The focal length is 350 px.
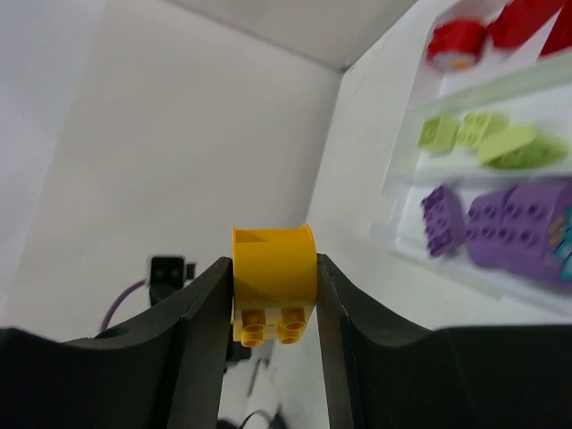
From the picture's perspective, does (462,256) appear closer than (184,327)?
No

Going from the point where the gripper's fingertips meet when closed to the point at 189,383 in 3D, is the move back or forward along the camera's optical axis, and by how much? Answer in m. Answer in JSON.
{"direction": "back", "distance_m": 0.072}

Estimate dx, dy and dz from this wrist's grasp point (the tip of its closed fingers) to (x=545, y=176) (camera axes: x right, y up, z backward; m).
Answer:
(0.162, 0.044, -0.063)

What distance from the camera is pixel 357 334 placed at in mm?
69

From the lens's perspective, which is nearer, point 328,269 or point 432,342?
point 432,342

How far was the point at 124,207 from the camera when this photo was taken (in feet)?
2.47

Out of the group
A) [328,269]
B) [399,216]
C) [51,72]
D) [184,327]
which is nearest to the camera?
[184,327]

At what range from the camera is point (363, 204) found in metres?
0.53

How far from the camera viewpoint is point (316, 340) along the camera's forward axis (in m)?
0.56

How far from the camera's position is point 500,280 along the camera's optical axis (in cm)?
26.0

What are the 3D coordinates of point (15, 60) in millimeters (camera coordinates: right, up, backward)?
(-549, 316, -705)

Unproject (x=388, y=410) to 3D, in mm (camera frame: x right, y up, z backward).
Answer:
(15, -29, -53)

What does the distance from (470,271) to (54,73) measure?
33.03 inches

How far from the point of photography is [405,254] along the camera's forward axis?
389mm

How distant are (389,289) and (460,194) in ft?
0.46

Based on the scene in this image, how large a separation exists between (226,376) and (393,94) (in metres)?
0.70

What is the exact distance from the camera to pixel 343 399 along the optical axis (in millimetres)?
72

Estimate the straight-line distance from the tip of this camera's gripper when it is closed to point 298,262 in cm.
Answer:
2.0

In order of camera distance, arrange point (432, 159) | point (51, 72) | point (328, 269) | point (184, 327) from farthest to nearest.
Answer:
1. point (51, 72)
2. point (432, 159)
3. point (328, 269)
4. point (184, 327)

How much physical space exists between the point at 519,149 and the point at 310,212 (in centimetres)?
54.6

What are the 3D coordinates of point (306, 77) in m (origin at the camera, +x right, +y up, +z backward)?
(0.045, 0.340, -0.856)

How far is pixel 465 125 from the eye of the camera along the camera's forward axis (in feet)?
1.03

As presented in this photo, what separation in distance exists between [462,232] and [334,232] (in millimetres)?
314

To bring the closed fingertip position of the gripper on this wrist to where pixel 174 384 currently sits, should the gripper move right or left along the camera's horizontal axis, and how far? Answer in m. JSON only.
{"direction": "left", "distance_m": 0.016}

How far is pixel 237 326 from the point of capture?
0.457 ft

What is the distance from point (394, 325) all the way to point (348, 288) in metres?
0.03
